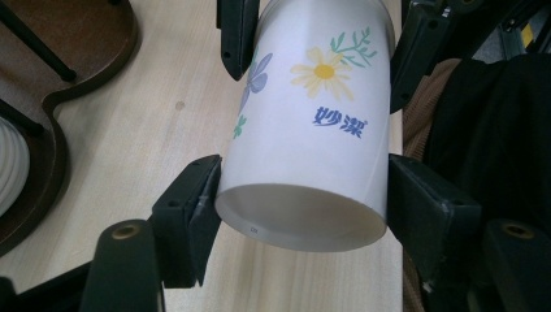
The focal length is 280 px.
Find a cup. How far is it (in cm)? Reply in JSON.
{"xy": [312, 117], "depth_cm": 6.8}
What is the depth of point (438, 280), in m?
0.07
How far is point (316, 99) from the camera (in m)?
0.07
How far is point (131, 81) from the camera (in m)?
0.18
